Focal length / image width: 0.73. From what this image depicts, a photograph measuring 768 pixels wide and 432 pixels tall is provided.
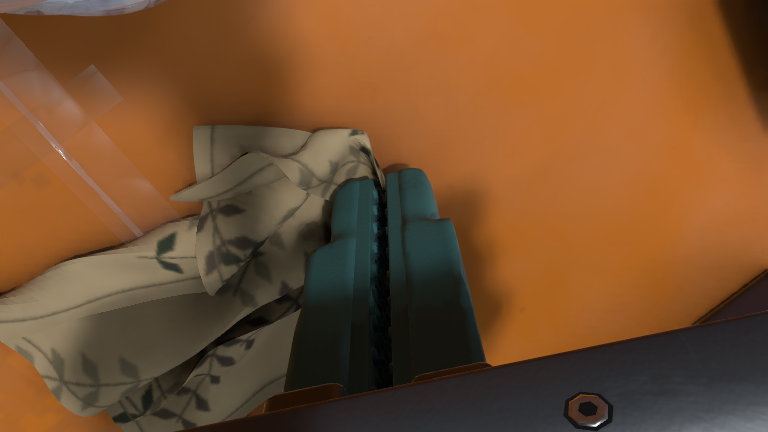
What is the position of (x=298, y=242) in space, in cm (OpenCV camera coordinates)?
(-2.3, 0.7, 15.3)

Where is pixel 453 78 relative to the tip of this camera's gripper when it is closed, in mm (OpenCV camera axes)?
(18, -35, 2)

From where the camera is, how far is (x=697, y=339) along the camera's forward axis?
2.38 inches

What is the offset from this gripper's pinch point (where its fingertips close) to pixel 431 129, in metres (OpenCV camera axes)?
(0.012, -0.022, 0.006)

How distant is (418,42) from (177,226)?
7.9 centimetres

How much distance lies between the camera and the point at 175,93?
0.455ft

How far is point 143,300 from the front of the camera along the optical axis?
0.152m

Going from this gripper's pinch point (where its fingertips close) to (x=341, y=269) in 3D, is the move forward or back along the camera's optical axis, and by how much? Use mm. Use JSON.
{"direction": "back", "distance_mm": 40}

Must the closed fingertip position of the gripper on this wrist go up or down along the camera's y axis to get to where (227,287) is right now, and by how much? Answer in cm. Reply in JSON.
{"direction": "down", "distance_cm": 2.2}

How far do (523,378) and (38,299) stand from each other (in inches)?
5.00

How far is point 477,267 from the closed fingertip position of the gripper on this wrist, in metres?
0.043

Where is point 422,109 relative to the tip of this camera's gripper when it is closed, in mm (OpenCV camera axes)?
(9, -27, 3)

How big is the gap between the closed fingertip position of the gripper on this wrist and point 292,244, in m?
0.028

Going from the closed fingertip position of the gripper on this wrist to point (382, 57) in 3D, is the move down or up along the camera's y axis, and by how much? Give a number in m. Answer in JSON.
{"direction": "up", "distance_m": 0.039}

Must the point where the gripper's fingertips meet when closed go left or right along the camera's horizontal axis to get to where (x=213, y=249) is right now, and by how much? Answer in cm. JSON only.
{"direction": "left", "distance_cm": 4.3}

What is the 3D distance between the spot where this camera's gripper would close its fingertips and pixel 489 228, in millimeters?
39

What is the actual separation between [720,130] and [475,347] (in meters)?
0.144

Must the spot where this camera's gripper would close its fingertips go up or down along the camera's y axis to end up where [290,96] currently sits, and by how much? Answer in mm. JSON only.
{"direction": "up", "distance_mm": 28}

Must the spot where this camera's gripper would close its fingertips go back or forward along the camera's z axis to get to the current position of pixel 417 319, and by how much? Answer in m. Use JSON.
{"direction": "back", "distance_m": 0.059}

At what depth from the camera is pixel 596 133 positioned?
0.172 metres
